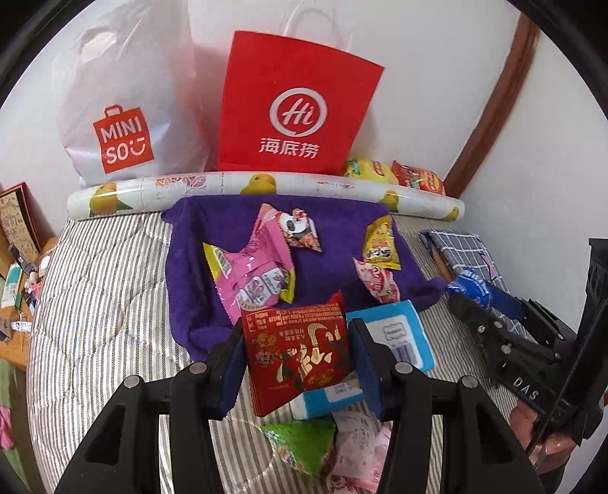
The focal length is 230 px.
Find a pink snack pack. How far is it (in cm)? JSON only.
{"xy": [258, 275], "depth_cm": 22.5}
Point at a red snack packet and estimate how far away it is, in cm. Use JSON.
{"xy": [298, 350], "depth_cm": 9.6}
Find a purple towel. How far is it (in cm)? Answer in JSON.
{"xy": [222, 222], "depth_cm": 31.7}
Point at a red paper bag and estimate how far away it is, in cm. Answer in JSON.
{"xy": [296, 102], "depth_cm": 27.6}
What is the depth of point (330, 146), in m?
0.353
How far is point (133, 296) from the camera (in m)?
0.226
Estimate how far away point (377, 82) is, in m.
0.265
